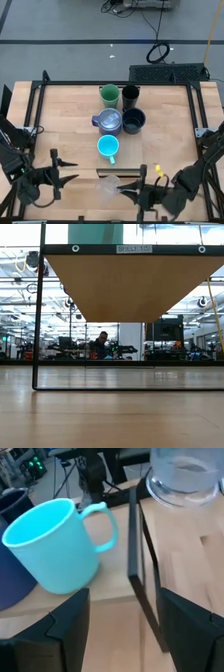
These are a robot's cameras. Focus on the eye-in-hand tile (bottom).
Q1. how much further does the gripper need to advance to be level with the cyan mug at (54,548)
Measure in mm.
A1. 92 mm ahead.

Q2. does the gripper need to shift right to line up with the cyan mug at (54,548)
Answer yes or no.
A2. no

